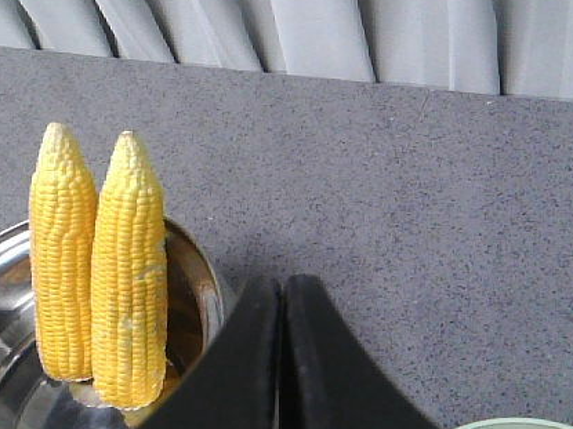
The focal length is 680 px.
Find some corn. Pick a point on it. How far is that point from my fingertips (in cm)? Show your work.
Where the fingertips would meet: pixel (283, 327), depth ≈ 12.0 cm
Corn: pixel (64, 188), depth ≈ 42.6 cm
Ahead = object depth − fingertip depth = 42.6 − 12.0 = 30.6 cm
Right of the fingertips ≈ -13.6 cm
Down from the fingertips ≈ -1.1 cm
Total distance = √(ahead² + right² + down²) = √(30.6² + (-13.6)² + (-1.1)²) = 33.5 cm
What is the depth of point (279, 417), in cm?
10.1
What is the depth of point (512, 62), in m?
0.63
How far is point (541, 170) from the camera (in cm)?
58.2
